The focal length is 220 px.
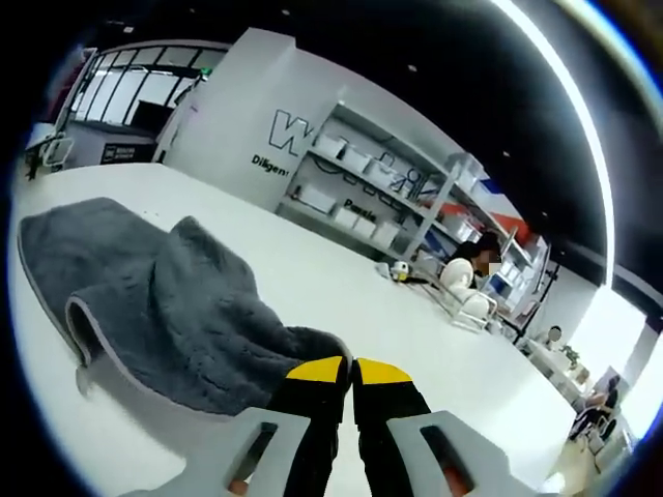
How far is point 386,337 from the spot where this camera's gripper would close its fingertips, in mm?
375

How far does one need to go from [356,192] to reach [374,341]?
8.125 ft

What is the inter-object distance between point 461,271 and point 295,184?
2.102 meters

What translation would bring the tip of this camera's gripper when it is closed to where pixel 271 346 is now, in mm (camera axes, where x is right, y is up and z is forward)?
(-66, -11, 22)

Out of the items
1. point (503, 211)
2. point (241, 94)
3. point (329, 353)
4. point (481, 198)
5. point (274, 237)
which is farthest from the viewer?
point (503, 211)

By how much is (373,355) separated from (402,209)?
9.016 feet

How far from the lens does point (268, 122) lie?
7.052 feet

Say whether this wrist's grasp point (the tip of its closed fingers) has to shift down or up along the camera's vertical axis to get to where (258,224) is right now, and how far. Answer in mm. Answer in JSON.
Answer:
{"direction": "up", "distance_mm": 179}

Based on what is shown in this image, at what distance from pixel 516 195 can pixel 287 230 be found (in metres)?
4.070

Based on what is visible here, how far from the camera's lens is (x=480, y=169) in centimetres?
226.8

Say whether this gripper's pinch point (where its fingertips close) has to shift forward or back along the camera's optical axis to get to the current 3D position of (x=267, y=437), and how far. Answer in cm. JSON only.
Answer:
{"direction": "back", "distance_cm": 8.0}

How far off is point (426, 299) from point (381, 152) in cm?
221.0

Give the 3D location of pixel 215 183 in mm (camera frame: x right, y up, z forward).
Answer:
(-1581, 917, 2244)

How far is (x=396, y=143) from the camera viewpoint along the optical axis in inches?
85.81

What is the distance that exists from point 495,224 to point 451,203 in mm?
771

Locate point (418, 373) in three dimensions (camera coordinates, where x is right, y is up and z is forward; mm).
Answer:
(149, -234, 385)

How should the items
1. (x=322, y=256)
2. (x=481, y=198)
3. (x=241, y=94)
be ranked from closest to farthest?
(x=322, y=256)
(x=241, y=94)
(x=481, y=198)

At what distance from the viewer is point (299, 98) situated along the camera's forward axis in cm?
211.4

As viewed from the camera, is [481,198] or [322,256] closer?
[322,256]

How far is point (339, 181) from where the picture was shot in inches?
102.30

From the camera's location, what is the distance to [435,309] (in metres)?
0.903

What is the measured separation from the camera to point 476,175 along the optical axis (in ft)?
7.533

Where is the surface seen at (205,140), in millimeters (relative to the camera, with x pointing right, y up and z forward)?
(-1668, 1416, 1951)

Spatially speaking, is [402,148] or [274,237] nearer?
[274,237]

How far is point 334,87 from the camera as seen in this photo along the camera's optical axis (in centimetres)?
213.6

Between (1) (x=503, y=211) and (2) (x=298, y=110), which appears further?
(1) (x=503, y=211)

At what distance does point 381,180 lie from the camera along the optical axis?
7.481 ft
